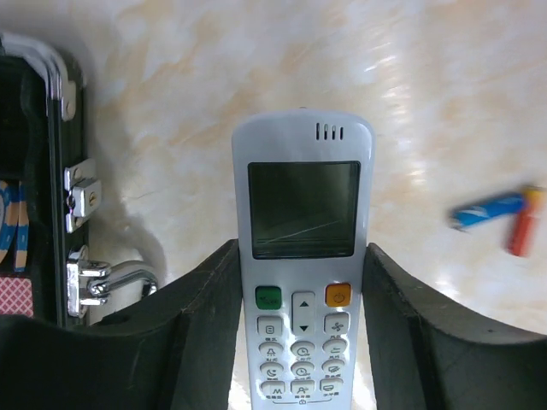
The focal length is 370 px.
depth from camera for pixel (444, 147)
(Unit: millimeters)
197 mm
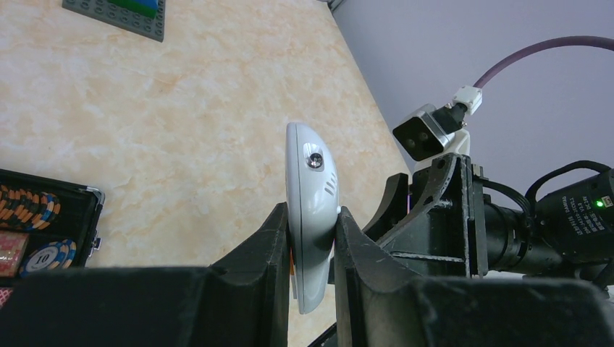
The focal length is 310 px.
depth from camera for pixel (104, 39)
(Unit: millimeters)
444 mm
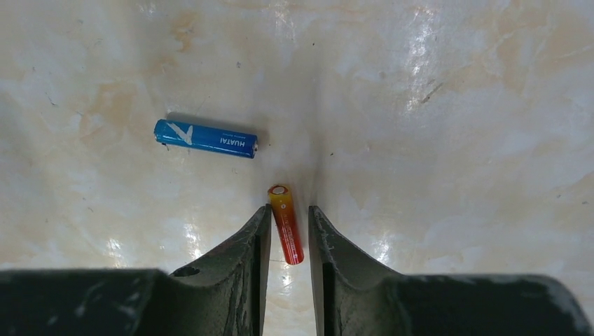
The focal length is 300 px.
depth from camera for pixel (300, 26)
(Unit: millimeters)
111 mm
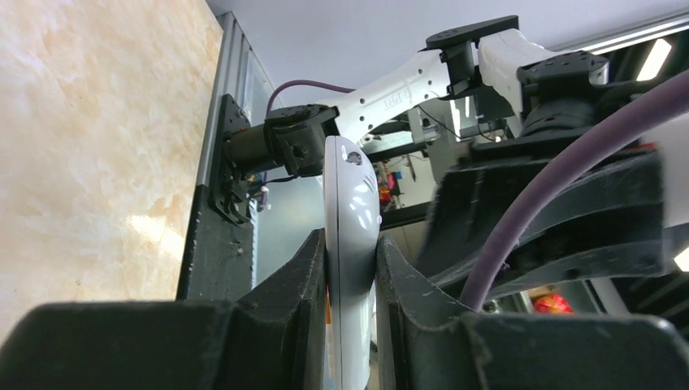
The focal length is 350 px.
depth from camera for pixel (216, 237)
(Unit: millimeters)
396 mm
